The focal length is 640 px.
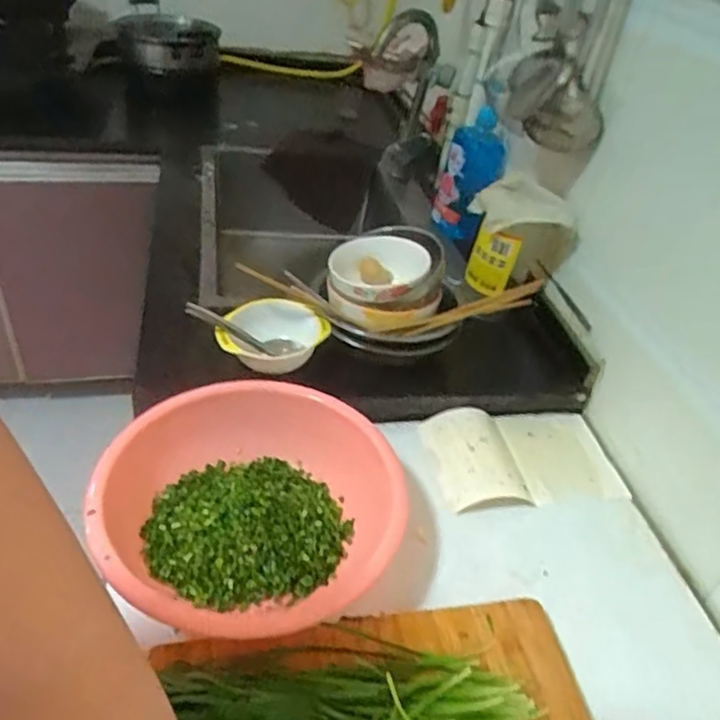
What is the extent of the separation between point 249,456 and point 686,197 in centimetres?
58.2

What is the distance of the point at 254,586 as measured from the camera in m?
0.630

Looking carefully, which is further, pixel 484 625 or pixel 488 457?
pixel 488 457

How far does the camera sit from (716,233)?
72.8 centimetres

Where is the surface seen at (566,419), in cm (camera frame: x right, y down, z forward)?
(28.0, 8.1, 86.4)

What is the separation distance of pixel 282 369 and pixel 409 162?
65.0 cm

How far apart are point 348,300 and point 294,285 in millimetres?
77

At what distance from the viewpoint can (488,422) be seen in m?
0.834

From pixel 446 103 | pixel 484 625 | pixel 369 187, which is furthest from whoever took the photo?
pixel 369 187

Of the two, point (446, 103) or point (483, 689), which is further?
point (446, 103)

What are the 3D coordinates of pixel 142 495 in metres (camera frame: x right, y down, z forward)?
(-0.257, 0.160, 0.752)

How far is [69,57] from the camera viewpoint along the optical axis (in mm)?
1616

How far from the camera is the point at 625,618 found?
642 millimetres

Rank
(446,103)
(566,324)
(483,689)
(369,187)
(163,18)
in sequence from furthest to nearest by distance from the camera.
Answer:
1. (163,18)
2. (369,187)
3. (446,103)
4. (566,324)
5. (483,689)

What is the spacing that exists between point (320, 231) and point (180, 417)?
79.7 centimetres

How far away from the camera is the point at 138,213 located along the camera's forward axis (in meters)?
1.464

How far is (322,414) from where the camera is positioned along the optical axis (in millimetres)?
719

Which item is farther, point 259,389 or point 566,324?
point 566,324

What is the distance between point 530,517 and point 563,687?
0.197m

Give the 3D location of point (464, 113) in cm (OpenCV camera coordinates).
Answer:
(20.2, -47.7, 123.1)

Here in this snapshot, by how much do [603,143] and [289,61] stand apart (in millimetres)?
1339

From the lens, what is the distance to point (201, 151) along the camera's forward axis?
4.432ft

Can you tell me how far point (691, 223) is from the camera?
2.385ft
